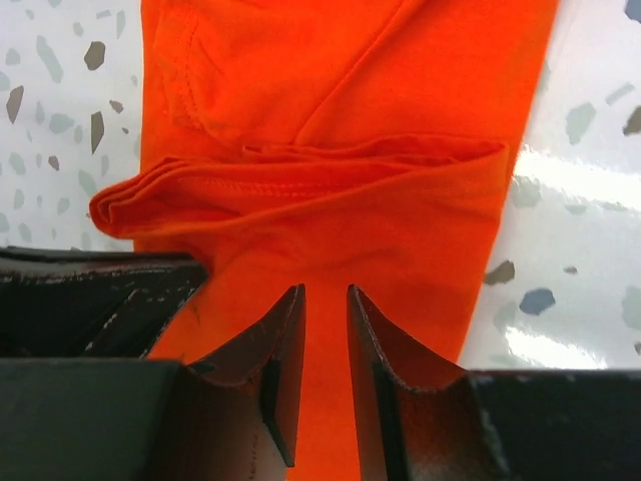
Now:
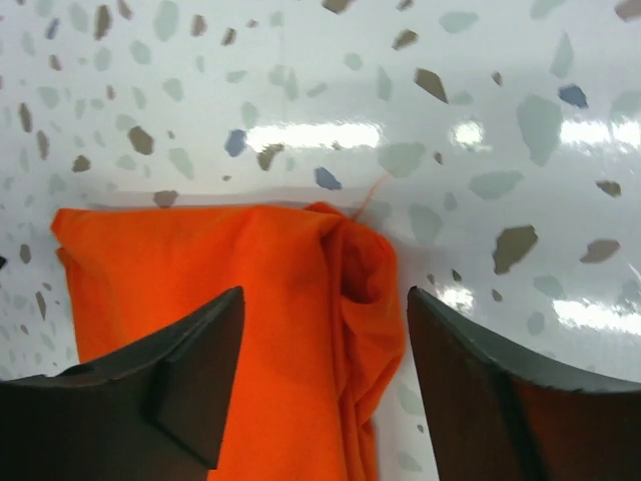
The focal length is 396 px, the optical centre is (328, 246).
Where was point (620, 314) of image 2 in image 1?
out of view
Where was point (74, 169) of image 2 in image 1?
out of view
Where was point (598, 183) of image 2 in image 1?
out of view
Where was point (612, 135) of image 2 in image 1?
out of view
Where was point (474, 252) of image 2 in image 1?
out of view
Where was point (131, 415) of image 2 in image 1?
on the gripper
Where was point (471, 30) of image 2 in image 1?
out of view
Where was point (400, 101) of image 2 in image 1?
out of view
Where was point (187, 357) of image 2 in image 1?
on the gripper
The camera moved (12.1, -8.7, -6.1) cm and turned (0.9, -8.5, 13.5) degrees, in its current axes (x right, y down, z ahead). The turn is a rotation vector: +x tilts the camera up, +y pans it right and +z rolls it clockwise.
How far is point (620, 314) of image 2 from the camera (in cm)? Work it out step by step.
Match in image 1: out of view, so can't triangulate
Estimated depth ≈ 16.1 cm
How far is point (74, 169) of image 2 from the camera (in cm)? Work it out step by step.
Match in image 1: out of view, so can't triangulate
Estimated depth ≈ 27.2 cm
